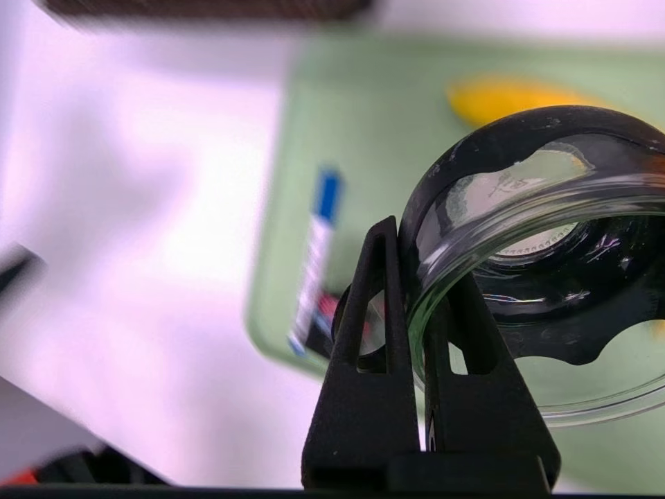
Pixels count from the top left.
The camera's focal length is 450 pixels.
**Could you estimate how far the surface at (149, 220) is from the camera? Tell me briefly.**
The surface at (149, 220) is at a depth of 46.2 cm.

**Of the surface at (261, 124) and the surface at (505, 423), is the latter farther from the camera?**
No

**Report the depth value at the surface at (129, 70). Tell me briefly.**
Seen from the camera, the surface at (129, 70) lies at a depth of 47.6 cm.

**From the camera, how far is the surface at (28, 352)? Tell me briefly.**
Seen from the camera, the surface at (28, 352) lies at a depth of 56.5 cm.

